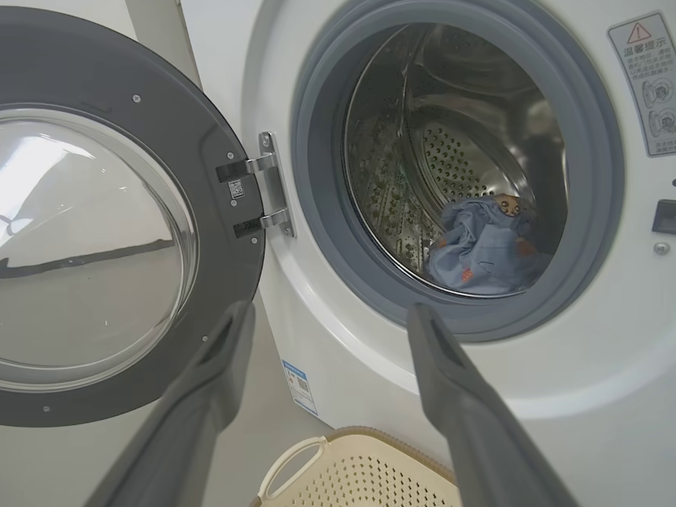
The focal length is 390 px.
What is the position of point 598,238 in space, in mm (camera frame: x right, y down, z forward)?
(185, -10, 283)

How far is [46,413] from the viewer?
17.18 inches

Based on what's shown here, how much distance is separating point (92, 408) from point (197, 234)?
26.4 centimetres

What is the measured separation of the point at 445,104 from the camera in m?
0.70

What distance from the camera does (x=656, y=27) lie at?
22.3cm

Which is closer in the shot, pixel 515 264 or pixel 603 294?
pixel 603 294

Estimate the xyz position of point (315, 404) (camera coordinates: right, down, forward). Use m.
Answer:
(-0.042, 0.269, 0.672)

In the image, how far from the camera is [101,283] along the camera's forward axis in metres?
0.42

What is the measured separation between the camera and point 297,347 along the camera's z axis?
62.8cm

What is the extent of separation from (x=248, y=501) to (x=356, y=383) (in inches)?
10.77

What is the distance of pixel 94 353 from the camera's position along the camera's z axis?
44.7cm

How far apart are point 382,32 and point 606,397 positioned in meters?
0.35

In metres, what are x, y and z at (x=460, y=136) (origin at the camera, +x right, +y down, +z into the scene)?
(0.214, -0.205, 0.707)

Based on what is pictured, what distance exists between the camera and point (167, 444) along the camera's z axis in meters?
0.06

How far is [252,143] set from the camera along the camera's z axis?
1.650 feet

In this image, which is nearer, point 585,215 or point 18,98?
point 585,215

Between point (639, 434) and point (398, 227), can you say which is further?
point (398, 227)

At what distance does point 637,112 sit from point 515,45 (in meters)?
0.09

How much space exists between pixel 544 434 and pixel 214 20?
1.797 ft

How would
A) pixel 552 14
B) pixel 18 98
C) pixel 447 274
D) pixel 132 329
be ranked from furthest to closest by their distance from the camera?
pixel 447 274 > pixel 132 329 > pixel 18 98 > pixel 552 14

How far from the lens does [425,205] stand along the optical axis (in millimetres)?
784

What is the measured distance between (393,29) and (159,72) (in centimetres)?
24.3

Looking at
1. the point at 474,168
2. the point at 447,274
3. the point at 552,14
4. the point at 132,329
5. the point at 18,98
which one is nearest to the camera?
the point at 552,14
